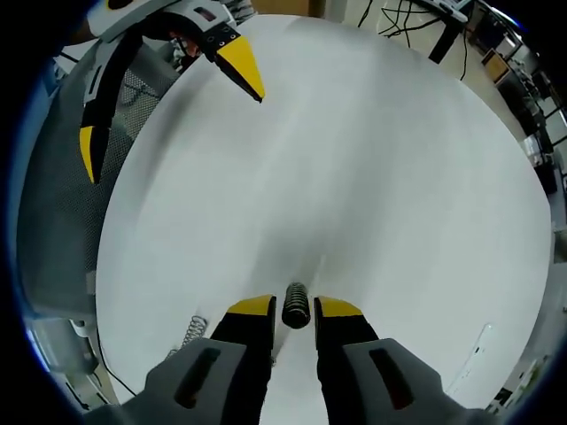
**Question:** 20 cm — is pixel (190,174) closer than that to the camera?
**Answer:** Yes

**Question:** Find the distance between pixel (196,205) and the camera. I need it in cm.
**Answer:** About 15.5 cm.

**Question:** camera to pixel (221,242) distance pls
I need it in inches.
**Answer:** The depth is 5.9 in.

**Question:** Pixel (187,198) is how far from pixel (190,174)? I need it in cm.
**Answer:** About 2.4 cm.

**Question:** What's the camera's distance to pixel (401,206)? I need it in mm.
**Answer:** Around 151 mm.

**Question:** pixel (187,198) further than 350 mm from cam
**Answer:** No

